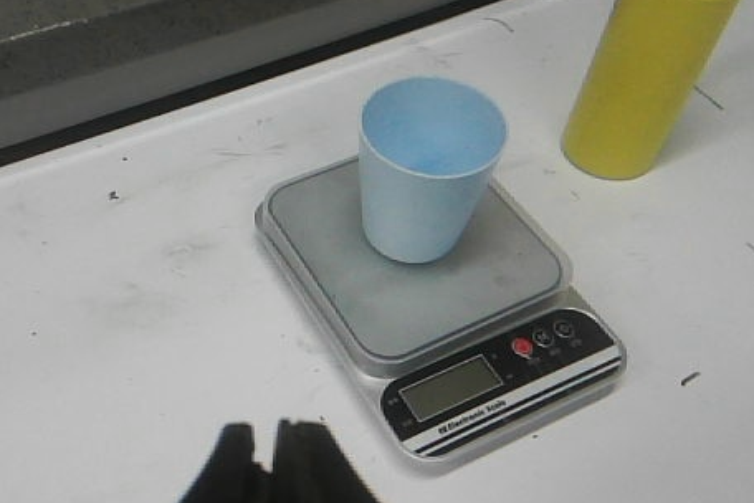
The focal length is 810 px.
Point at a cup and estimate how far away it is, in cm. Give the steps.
Pixel: (430, 131)
Opposite edges: (381, 252), (452, 81)
Size in the image = sqrt((452 - 381)**2 + (252 - 81)**2) = 185 px
Real size ~ 9.9 cm
Depth = focal length * real size / size in the image = 810 * 9.9 / 185 = 43.3 cm
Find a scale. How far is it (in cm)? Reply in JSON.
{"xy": [473, 346], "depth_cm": 44.8}
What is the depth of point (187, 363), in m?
0.466
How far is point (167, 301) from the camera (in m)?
0.492
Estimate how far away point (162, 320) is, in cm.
48.4
